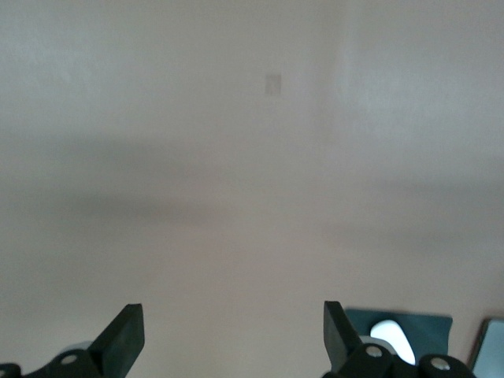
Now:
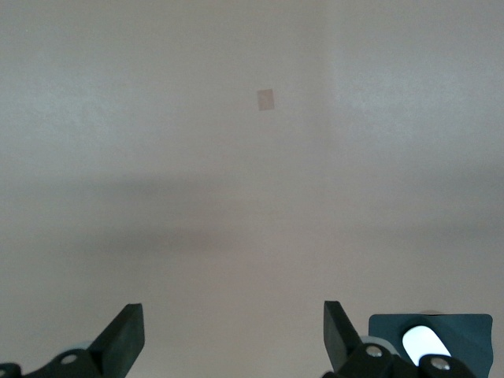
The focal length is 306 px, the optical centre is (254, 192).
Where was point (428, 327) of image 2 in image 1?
[396, 323]
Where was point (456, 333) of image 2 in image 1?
[418, 330]
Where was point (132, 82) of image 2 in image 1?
[133, 43]
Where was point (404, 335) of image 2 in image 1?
[372, 328]
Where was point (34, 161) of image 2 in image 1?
[12, 115]
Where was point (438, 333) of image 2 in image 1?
[403, 329]
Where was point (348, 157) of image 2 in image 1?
[346, 154]
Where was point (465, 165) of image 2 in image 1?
[454, 176]
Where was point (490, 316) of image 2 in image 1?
[450, 318]
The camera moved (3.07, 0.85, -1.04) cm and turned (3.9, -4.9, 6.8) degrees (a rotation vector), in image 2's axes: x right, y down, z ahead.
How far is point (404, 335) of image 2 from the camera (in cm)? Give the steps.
Same point in image 1: (372, 328)
Lens distortion: small
With the camera's turn undone = (372, 328) rotated by (-3.9, 4.9, -6.8) degrees = (426, 342)
Shift in x = 426 - 404 = 22 px
Pixels from centre = 426 - 254 = 172 px
Depth = (focal length * move right - pixels from centre * move ahead) / shift = (306 * 3.07 - 172 * (-1.04)) / 22 = (939.42 - (-178.88)) / 22 = 1118.3 / 22 = 50.8 cm
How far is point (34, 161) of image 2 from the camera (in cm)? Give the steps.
Same point in image 1: (12, 115)
Lens distortion: small
With the camera's turn undone = (12, 115) rotated by (-3.9, 4.9, -6.8) degrees = (49, 166)
Shift in x = 49 - 34 = 15 px
Pixels from centre = 49 - 254 = -205 px
Depth = (focal length * move right - pixels from centre * move ahead) / shift = (306 * 3.07 - (-205) * (-1.04)) / 15 = (939.42 - 213.2) / 15 = 726.22 / 15 = 48.4 cm
